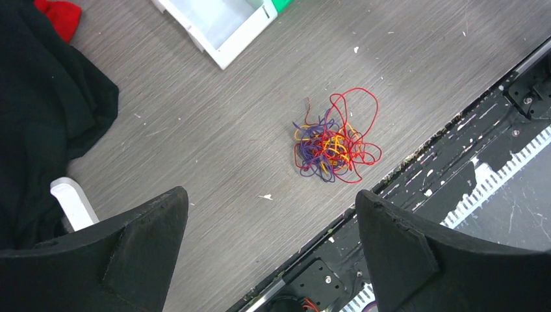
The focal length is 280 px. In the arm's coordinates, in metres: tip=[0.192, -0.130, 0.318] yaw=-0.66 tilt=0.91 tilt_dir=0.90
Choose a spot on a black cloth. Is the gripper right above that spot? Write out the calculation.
Black cloth: at (58, 93)
Spot straight below the gripper: (269, 175)
Gap right in the image ~ -0.276 m
Gap up in the image ~ 0.107 m
Image right, in the arm's axes = (cos(yaw), sin(yaw)) = (cos(-0.66), sin(-0.66)) = (0.790, -0.613)
Image up, in the arm's axes = (-sin(yaw), cos(yaw)) = (0.613, 0.790)
Move = gap right * image right + gap up * image up = -0.276 * (0.790, -0.613) + 0.107 * (0.613, 0.790) = (-0.152, 0.254) m
Target = tip + move = (0.192, -0.130) + (-0.152, 0.254) = (0.040, 0.124) m
Distance to move = sqrt((-0.152)**2 + 0.254**2) = 0.296 m
Lined up (within 0.02 m)? 0.296 >= 0.02, so no
